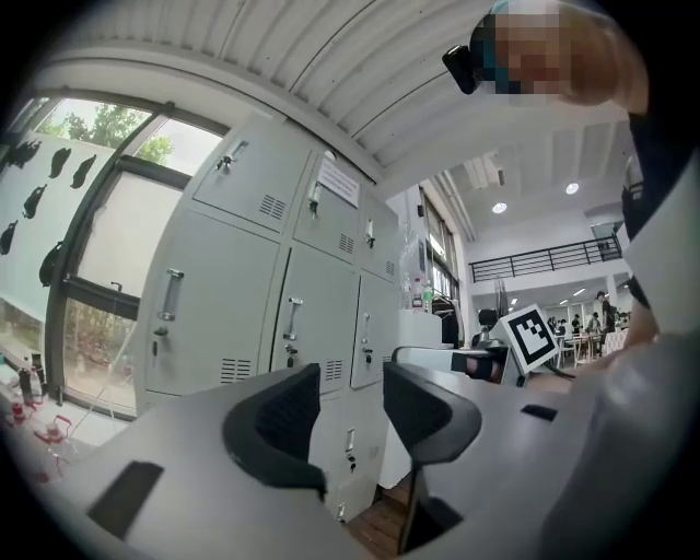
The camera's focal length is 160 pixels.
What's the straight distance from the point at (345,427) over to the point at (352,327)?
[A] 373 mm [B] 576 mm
[A] 373 mm
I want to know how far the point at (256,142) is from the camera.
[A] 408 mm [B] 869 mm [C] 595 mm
[A] 408 mm
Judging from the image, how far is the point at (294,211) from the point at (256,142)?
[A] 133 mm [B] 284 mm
[B] 284 mm
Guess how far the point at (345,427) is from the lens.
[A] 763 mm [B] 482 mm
[B] 482 mm
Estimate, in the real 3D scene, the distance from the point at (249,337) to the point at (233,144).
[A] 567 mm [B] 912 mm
[A] 567 mm
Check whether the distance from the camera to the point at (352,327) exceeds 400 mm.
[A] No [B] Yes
[B] Yes
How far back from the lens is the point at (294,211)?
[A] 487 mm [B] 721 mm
[A] 487 mm
